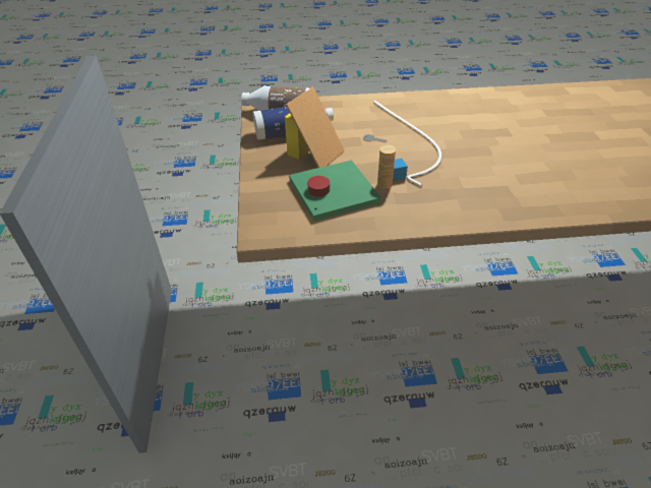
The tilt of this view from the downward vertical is 46°.
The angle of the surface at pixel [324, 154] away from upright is 33°.
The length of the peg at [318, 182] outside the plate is 1.9 cm.
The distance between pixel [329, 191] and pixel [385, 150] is 13.1 cm.
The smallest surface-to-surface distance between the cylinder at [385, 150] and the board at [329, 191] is 1.9 cm.
